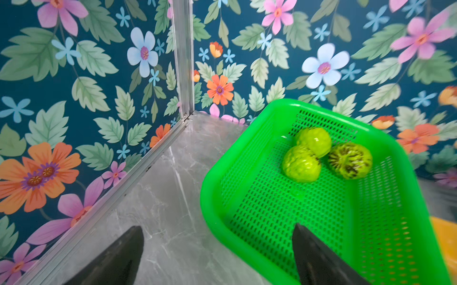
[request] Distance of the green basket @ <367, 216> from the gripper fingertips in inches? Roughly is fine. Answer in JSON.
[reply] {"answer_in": 12}
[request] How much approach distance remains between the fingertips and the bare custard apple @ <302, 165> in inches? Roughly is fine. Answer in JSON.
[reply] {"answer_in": 7}
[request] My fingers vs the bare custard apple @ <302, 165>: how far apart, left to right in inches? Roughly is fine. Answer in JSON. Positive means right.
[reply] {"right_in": 6}
